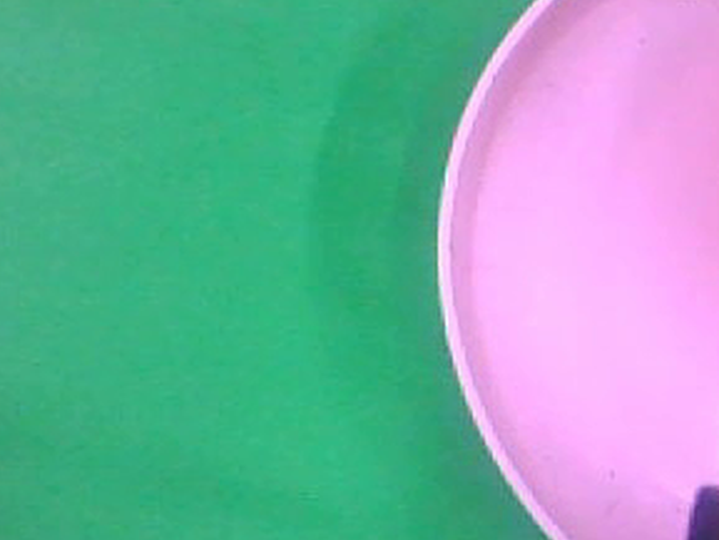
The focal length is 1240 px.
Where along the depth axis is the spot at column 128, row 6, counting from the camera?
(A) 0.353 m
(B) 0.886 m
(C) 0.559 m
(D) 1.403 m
A
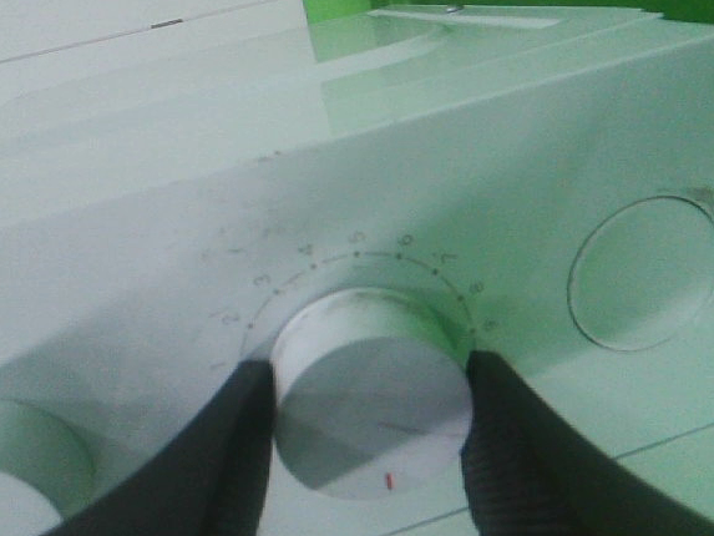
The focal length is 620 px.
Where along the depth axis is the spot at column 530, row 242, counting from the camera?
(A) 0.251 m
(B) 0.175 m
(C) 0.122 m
C
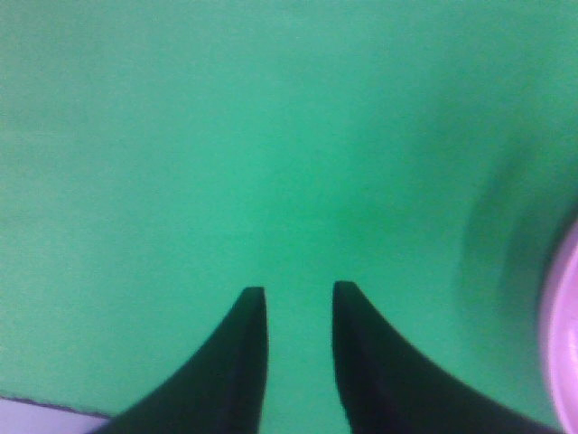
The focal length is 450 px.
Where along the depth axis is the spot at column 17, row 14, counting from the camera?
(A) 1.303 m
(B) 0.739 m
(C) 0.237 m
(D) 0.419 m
C
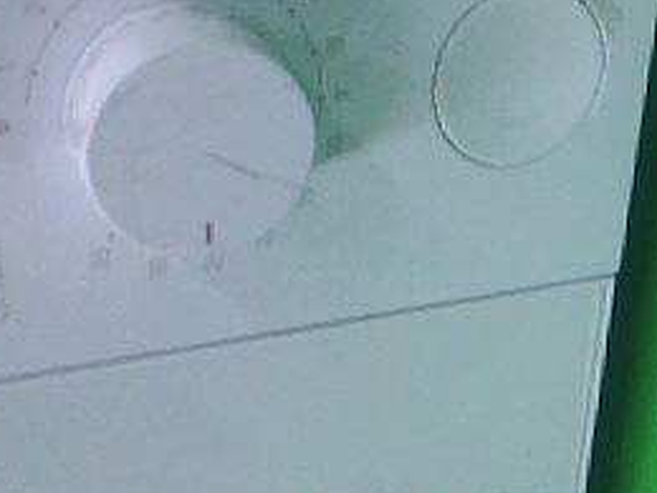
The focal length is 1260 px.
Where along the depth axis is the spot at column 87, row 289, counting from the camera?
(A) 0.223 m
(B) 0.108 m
A
